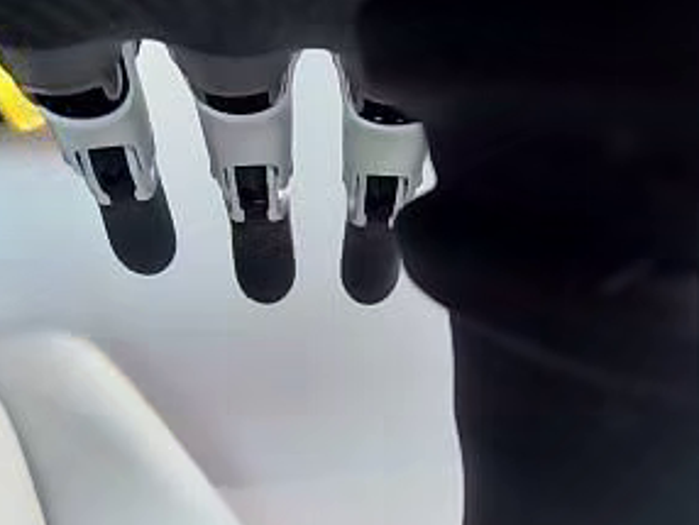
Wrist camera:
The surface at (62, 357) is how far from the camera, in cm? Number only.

94.6

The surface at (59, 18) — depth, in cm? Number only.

8.4

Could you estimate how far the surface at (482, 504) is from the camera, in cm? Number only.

6.5

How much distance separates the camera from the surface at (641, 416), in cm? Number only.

5.3

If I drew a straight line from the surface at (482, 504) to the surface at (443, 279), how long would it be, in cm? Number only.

2.2

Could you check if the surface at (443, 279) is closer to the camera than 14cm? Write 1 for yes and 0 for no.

1

